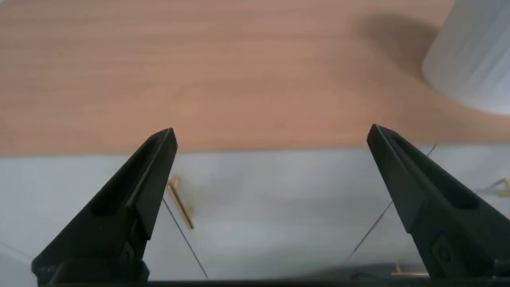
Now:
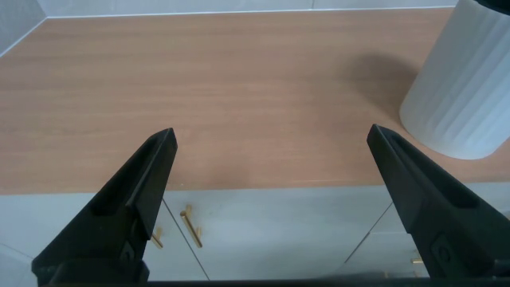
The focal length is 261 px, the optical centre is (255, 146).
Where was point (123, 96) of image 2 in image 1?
[108, 53]
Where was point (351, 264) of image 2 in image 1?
[359, 255]
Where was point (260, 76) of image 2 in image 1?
[262, 35]
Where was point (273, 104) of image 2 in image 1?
[276, 61]
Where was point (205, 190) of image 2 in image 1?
[194, 147]
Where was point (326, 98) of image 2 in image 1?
[336, 55]
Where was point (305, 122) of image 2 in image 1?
[313, 78]
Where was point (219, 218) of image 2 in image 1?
[213, 191]
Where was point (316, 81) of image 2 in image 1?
[325, 39]
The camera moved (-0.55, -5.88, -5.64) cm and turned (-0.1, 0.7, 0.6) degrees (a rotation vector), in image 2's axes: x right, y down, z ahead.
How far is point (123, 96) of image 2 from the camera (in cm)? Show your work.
In image 1: (108, 53)
Lens distortion: small
Without the rotation = (108, 53) rotated by (0.1, -0.7, -0.6) degrees = (103, 53)
Shift in y = 53 - 96 = -43 px
Pixels from centre = 53 - 146 = -93 px
Depth = (focal length · move down - pixels from centre · move ahead) / shift = (261 · (-5.88) - (-93) · (-5.64)) / (-43) = (-1534.68 - 524.52) / (-43) = -2059.2 / (-43) = 47.9 cm
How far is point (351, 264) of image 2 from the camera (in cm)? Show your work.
In image 1: (359, 255)
Lens distortion: small
Without the rotation = (359, 255) rotated by (0.1, -0.7, -0.6) degrees = (356, 253)
Shift in y = 253 - 264 = -11 px
Pixels from centre = 253 - 146 = 107 px
Depth = (focal length · move down - pixels from centre · move ahead) / shift = (261 · (-5.88) - 107 · (-5.64)) / (-11) = (-1534.68 - (-603.48)) / (-11) = -931.2 / (-11) = 84.7 cm
